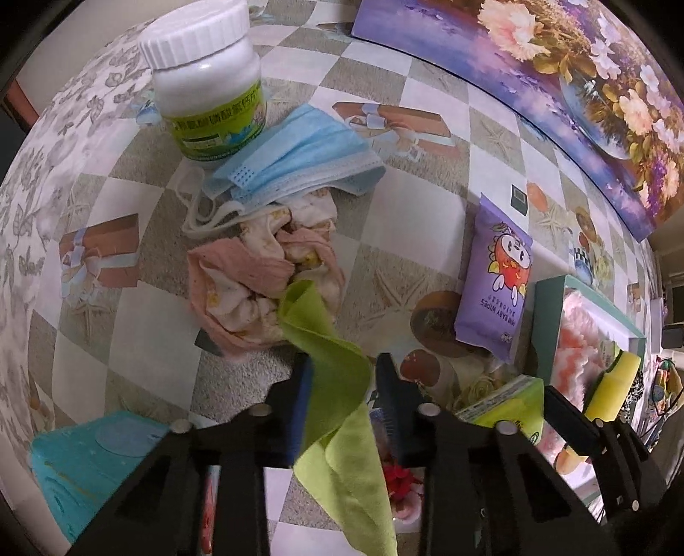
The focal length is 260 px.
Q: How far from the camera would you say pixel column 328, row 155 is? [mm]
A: 131 mm.
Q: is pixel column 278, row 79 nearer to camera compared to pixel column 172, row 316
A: No.
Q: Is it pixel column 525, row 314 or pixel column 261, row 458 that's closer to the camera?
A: Pixel column 261, row 458.
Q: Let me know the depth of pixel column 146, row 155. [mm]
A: 134 mm.
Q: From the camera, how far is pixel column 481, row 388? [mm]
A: 149 mm.
